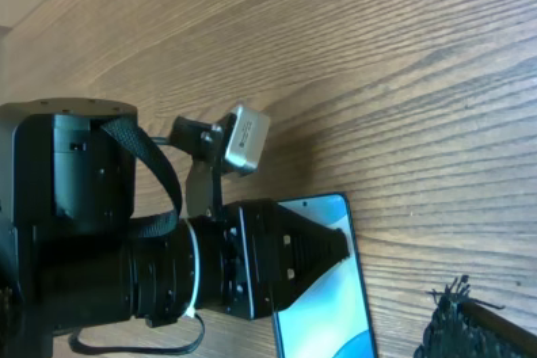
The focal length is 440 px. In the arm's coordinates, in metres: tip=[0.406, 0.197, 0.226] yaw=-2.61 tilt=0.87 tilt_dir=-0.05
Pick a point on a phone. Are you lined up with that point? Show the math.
Phone: pixel (323, 330)
Going straight down, the gripper lands at: (499, 215)
Error right in the picture ~ -0.100 m
Error up in the picture ~ -0.086 m
Picture right, in the arm's axes = (cos(yaw), sin(yaw)) = (cos(-2.61), sin(-2.61)) = (-0.862, -0.507)
Picture up, in the arm's axes = (-sin(yaw), cos(yaw)) = (0.507, -0.862)
Move = error right * picture right + error up * picture up = -0.100 * (-0.862, -0.507) + (-0.086) * (0.507, -0.862) = (0.043, 0.125) m
New position = tip + move = (0.406, 0.197) + (0.043, 0.125) = (0.449, 0.322) m
Distance to move = sqrt(0.043**2 + 0.125**2) = 0.132 m
Lined up (within 0.02 m)? 0.132 >= 0.02, so no
